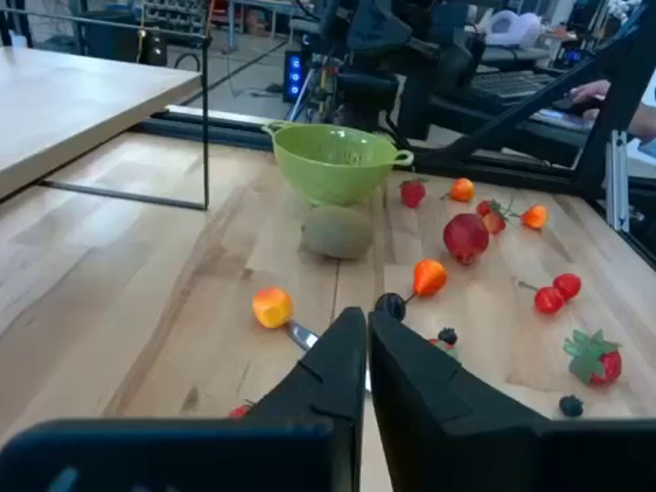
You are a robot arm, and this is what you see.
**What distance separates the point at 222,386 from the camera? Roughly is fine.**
29 cm.

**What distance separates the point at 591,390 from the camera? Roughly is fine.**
33 cm.

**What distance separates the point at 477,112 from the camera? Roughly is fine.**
85 cm.

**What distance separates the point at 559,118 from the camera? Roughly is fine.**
83 cm.

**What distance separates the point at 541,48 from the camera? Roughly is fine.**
123 cm.

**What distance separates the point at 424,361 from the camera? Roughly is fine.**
8 cm.

